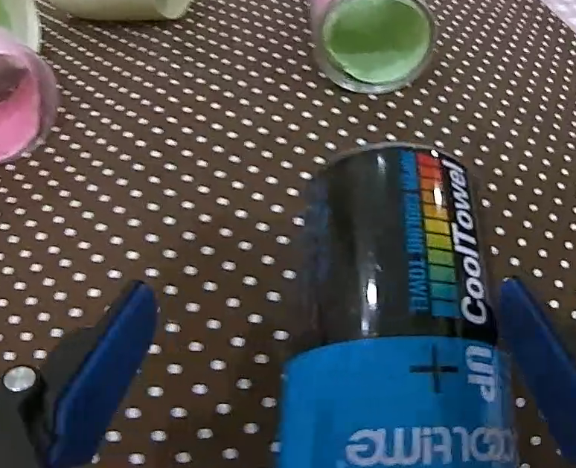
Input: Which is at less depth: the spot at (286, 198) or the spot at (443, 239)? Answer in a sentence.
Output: That's the spot at (443, 239).
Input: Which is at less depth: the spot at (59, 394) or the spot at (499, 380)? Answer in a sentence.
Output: That's the spot at (59, 394).
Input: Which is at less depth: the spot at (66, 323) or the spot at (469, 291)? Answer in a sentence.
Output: That's the spot at (469, 291).
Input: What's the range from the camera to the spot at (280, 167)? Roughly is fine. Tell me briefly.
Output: Estimated at 222 mm.
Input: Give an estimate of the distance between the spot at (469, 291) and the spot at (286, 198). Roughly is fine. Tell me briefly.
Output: 114 mm or so.
